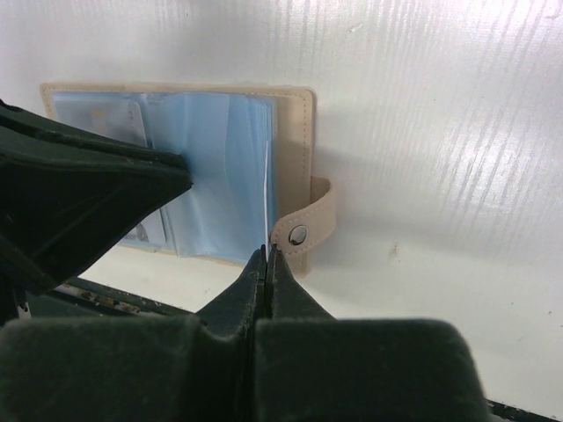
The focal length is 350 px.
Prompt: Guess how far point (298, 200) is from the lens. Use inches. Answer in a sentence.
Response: The estimated depth of point (298, 200) from the camera is 7.0 in.

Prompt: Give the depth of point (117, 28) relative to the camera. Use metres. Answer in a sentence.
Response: Along the camera's viewing axis, point (117, 28) is 0.171 m out.

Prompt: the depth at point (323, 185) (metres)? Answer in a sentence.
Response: In camera coordinates, point (323, 185) has a depth of 0.172 m.

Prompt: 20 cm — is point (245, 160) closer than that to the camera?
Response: yes

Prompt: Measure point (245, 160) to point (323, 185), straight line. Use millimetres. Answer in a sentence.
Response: The actual distance between point (245, 160) and point (323, 185) is close to 41 mm.

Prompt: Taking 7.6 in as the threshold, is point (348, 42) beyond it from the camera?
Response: no

